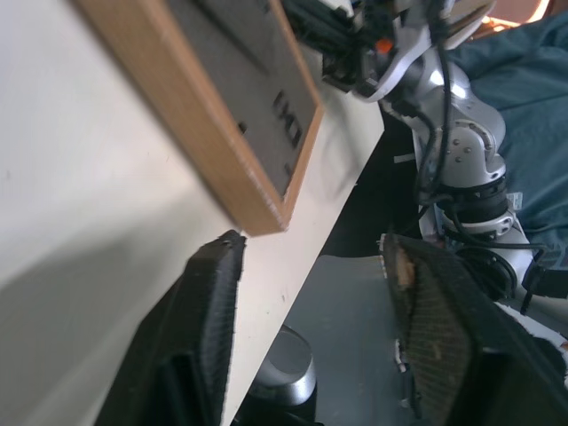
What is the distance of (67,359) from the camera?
0.293ft

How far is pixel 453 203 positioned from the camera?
33.4 cm

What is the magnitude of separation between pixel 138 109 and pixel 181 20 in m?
0.033

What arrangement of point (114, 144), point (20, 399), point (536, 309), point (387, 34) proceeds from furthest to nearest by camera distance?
point (536, 309) > point (387, 34) > point (114, 144) > point (20, 399)

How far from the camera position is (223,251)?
9.5 centimetres

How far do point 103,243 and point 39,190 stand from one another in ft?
0.073

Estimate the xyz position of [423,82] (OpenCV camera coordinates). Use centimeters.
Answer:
(10.8, -10.3, 26.9)

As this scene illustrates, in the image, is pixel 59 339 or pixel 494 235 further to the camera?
pixel 494 235

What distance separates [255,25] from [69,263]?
0.454 ft

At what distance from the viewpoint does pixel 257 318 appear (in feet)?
0.547

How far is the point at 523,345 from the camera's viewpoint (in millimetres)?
61

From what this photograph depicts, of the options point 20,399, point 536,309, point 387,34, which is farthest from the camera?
point 536,309

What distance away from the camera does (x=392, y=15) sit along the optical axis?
0.749ft

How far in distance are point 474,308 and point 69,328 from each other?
3.80 inches

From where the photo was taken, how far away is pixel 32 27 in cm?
9.4

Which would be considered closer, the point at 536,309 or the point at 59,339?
the point at 59,339

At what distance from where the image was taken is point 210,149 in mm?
136

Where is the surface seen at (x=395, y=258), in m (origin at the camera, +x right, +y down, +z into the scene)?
(0.028, 0.011, 0.089)

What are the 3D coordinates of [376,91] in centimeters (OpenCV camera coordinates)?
(6.5, -8.6, 24.6)

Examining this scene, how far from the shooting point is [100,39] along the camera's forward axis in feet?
0.368

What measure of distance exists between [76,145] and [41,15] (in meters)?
0.036

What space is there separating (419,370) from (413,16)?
0.746 ft

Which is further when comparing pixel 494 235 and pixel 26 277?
pixel 494 235
